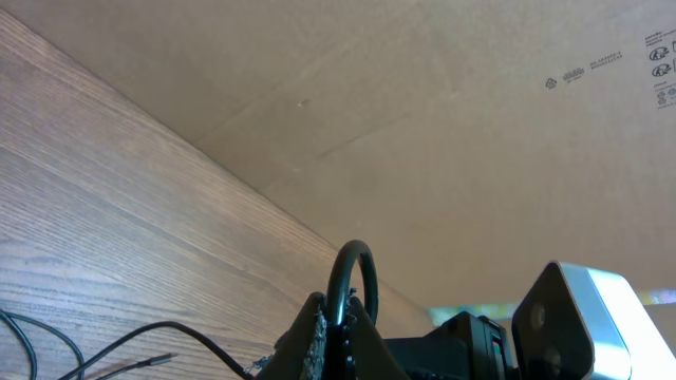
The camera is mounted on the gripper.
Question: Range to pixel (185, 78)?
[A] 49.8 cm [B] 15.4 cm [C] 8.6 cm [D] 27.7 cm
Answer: [A] 49.8 cm

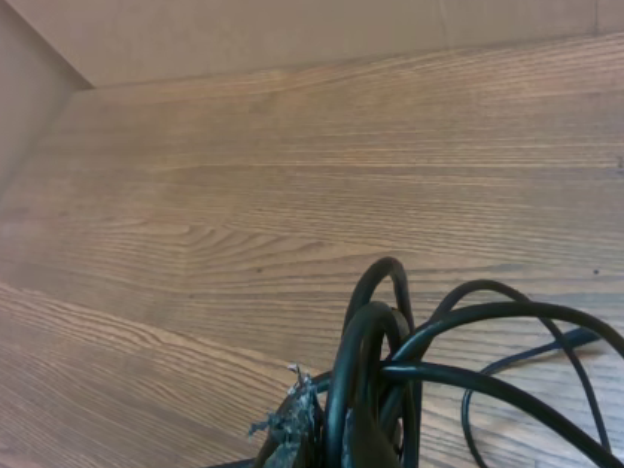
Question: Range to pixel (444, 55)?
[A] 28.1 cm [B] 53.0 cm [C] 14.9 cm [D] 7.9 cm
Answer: [B] 53.0 cm

